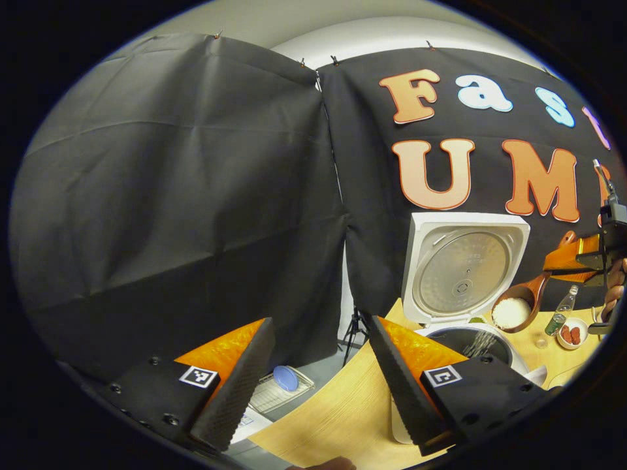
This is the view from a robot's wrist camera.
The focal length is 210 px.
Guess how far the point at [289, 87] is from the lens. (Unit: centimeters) 71.0
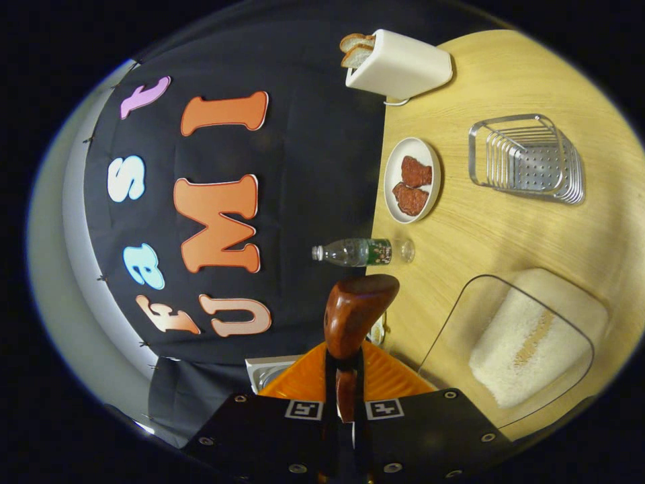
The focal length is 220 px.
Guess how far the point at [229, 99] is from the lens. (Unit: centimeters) 52.0
